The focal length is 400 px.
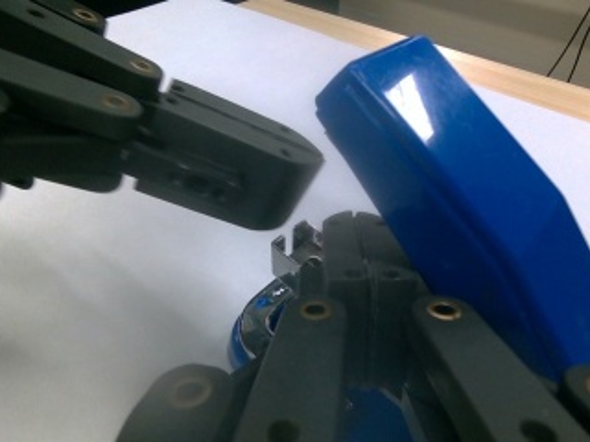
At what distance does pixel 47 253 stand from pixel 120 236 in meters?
0.029

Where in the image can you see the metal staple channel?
[290,251]

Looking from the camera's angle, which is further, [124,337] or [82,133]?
[124,337]

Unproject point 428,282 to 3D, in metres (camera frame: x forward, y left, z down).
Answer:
(0.070, -0.024, 0.011)

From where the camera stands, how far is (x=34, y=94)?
73 mm

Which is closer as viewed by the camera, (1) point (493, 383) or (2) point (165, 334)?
(1) point (493, 383)

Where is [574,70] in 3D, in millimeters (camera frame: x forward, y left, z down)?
(1123, -821, -443)

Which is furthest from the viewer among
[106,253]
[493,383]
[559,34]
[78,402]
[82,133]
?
[559,34]

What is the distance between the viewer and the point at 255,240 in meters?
0.173

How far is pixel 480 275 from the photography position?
0.064 metres

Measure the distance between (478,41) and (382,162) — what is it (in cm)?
140.2

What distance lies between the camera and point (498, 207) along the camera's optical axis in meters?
0.064

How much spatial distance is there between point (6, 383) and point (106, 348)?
30mm

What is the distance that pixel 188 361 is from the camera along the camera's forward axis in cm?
13.6

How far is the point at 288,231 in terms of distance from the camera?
0.177 metres

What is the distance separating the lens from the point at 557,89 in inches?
12.26

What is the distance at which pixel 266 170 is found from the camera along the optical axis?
9.4 cm

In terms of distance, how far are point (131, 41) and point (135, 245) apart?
0.238 meters
